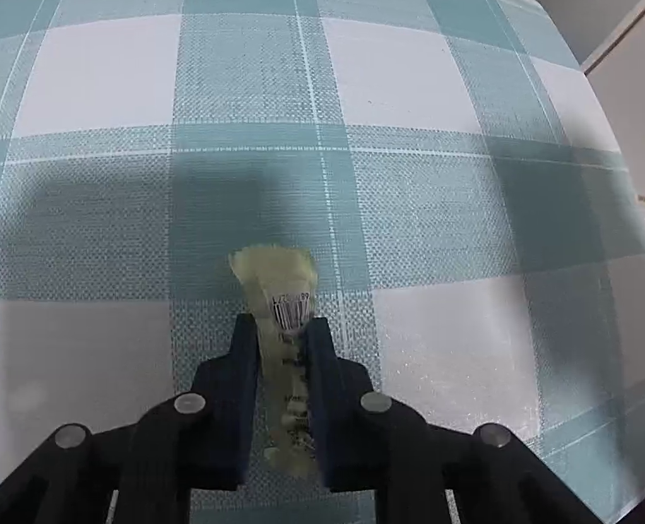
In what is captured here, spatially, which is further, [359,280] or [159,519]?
[359,280]

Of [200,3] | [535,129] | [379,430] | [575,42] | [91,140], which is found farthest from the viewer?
[575,42]

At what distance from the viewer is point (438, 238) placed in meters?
0.150

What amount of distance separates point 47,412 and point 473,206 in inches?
7.22

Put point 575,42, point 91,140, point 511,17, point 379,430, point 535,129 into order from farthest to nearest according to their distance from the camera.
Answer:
1. point 575,42
2. point 511,17
3. point 535,129
4. point 91,140
5. point 379,430

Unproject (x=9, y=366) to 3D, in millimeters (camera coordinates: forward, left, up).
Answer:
(98, 106, -39)

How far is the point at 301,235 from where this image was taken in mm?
137

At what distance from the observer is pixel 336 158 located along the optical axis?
5.84 inches

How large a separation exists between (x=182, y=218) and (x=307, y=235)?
0.147 ft

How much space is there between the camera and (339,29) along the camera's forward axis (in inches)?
6.67

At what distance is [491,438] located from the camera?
69 millimetres

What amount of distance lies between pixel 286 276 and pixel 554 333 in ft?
0.415

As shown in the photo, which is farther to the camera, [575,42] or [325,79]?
[575,42]

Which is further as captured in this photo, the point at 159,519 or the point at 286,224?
the point at 286,224

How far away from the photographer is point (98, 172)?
0.406 ft

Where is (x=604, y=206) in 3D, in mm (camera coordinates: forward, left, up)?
(184, -169, 28)

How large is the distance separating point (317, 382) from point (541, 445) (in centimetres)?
12.4

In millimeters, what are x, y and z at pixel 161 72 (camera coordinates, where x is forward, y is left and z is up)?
(140, 67, 80)

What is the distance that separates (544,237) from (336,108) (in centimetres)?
11.5

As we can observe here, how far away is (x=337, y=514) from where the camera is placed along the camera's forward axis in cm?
11.5

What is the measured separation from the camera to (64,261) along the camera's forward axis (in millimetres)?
113

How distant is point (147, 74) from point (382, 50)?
11.3 centimetres

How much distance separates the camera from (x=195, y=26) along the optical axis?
15.0 centimetres
